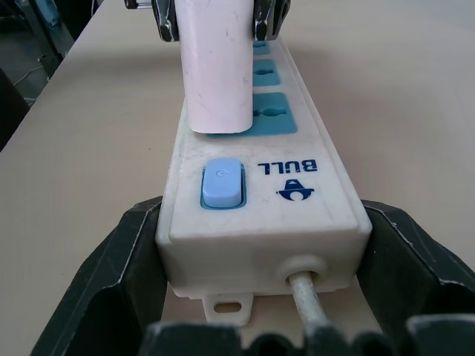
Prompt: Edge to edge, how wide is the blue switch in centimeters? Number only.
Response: 1.0

